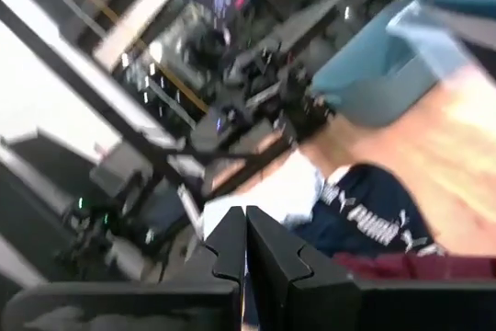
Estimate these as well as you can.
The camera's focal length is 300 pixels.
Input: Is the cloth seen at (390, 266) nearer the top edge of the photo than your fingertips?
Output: No.
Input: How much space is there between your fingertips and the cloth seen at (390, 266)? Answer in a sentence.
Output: The separation between the fingertips and the cloth seen at (390, 266) measures 265mm.
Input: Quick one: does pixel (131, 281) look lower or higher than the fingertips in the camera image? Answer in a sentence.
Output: In the camera image, pixel (131, 281) appears lower than the fingertips.
